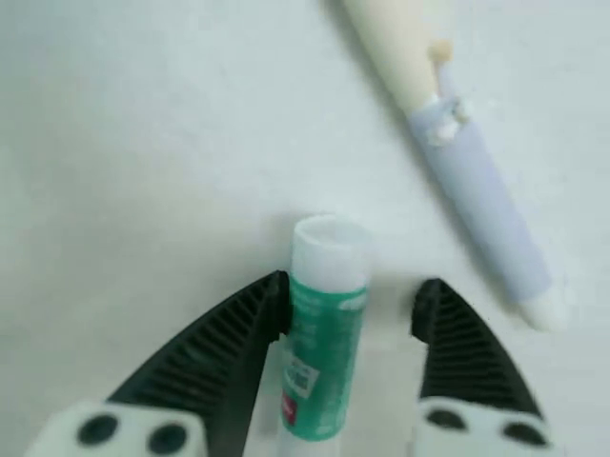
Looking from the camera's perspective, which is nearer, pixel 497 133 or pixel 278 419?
pixel 497 133

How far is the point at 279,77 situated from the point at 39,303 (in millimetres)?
110

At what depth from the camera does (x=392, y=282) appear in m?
0.14

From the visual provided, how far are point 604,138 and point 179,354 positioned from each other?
0.396 ft

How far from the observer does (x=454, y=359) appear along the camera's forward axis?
94 millimetres

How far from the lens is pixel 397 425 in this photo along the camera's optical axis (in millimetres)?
161

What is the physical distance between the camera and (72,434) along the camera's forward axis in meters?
0.07

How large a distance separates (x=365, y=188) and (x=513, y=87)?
4.5 cm

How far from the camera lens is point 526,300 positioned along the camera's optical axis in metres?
0.13

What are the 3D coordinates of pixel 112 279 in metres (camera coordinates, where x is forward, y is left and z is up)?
(0.140, 0.060, -0.018)

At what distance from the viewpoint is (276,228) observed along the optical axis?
13.1 cm

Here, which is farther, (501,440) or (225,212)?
(225,212)

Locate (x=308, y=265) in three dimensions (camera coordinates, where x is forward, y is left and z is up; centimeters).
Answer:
(11.7, -0.2, -1.1)

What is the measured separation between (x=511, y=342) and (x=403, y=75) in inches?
3.74

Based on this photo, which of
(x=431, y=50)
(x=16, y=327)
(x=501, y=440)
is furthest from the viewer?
(x=16, y=327)

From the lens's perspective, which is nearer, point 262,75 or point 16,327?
point 262,75

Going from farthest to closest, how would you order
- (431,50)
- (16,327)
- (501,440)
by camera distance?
(16,327), (431,50), (501,440)

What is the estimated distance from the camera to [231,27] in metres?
0.11

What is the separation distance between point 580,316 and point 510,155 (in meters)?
0.06

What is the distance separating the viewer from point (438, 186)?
122 mm

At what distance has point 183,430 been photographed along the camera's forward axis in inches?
2.93

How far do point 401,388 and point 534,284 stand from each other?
0.193 feet

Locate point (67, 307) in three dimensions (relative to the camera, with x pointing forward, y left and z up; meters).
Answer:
(0.146, 0.078, -0.028)
